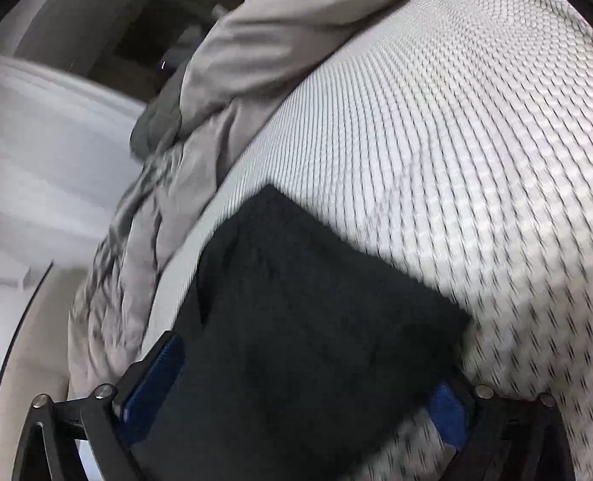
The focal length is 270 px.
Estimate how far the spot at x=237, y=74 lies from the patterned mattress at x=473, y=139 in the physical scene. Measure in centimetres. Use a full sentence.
The direct distance between the patterned mattress at x=473, y=139 and the spot at x=237, y=74 works out to 41.8 centimetres.

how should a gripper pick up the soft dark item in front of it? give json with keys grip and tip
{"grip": "pinch a raised fold", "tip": "lift slowly so it doesn't drag or snag"}

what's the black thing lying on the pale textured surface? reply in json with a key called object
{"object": "black cloth"}

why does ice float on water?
ice is less dense than liquid water, so it floats.

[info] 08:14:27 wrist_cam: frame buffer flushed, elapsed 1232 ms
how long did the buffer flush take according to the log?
1232 ms

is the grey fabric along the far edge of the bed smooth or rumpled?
rumpled and bunched up

